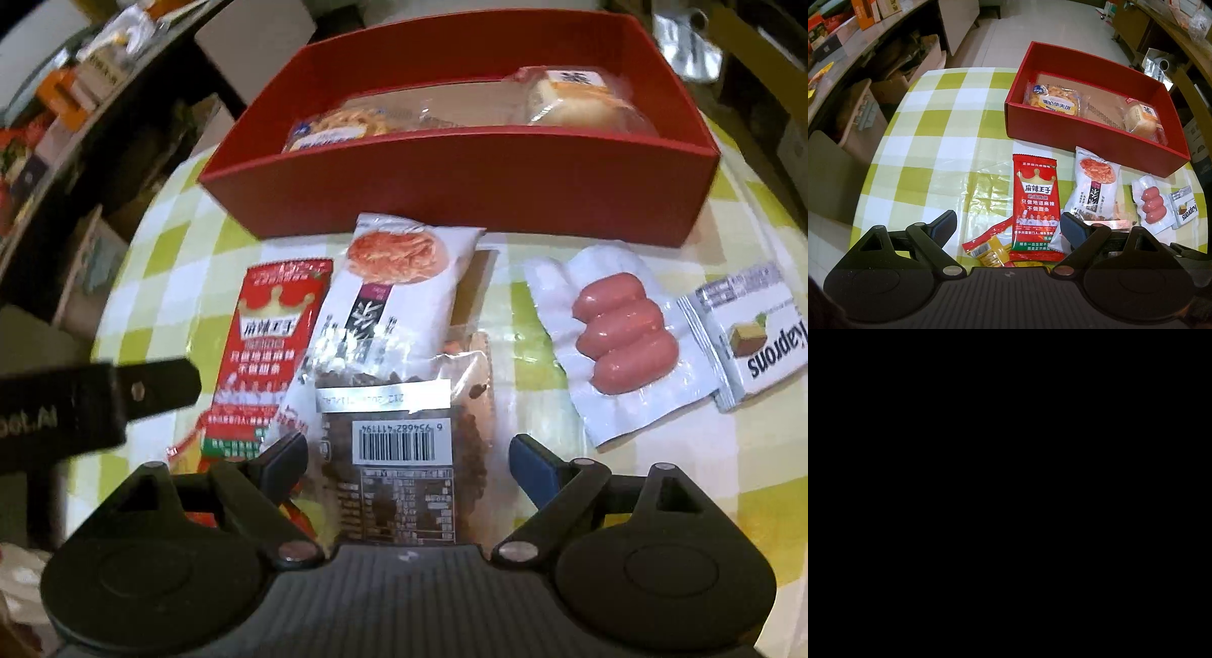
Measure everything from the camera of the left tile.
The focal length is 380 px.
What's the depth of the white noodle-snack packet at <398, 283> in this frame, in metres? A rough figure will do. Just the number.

0.17

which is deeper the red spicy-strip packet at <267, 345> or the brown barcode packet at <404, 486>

red spicy-strip packet

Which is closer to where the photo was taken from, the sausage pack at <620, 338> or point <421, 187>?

sausage pack at <620, 338>

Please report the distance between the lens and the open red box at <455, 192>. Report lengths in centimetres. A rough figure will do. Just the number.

17

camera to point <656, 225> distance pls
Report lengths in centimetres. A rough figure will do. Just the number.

15

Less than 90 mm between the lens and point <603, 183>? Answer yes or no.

no

